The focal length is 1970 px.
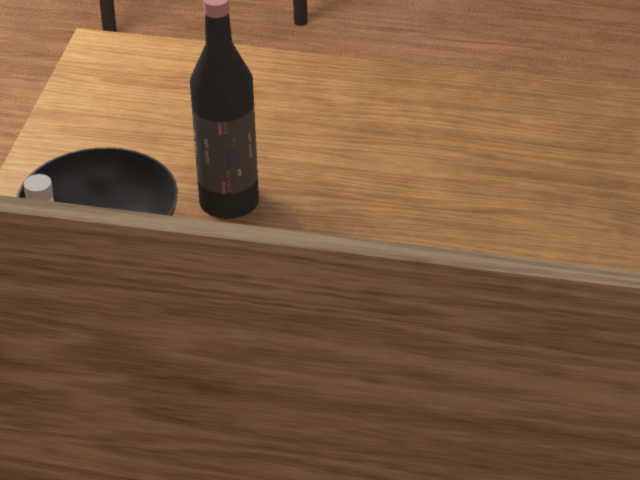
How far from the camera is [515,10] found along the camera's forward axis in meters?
3.95

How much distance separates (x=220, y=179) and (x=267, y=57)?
1.179 feet

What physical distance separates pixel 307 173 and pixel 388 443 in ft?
2.87

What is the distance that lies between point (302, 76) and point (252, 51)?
0.307 feet

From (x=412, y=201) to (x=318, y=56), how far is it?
34.4cm

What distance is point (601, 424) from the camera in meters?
1.62

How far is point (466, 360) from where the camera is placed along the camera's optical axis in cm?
160.9

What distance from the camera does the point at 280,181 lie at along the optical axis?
2.51 metres

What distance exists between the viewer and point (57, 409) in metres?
1.75

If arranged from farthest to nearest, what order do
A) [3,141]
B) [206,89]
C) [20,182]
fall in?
[3,141] > [20,182] > [206,89]

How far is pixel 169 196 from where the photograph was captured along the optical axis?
2422 mm

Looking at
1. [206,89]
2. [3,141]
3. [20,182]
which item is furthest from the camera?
[3,141]

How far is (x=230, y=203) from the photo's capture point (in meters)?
2.44

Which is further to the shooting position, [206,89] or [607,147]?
[607,147]

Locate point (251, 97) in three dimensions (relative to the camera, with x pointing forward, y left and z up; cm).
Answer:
(236.8, 8.2, 17.2)

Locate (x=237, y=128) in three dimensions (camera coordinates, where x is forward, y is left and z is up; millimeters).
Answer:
(2372, 99, 134)

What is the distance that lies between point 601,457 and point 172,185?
90.7 cm

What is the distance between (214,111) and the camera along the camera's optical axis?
235.1 centimetres

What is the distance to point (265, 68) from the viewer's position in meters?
2.70

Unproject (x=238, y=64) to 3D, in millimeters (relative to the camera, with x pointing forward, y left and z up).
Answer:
(2338, 97, 209)

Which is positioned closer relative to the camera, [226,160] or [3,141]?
[226,160]

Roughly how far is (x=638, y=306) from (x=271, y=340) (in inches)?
12.19

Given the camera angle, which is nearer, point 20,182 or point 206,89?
point 206,89
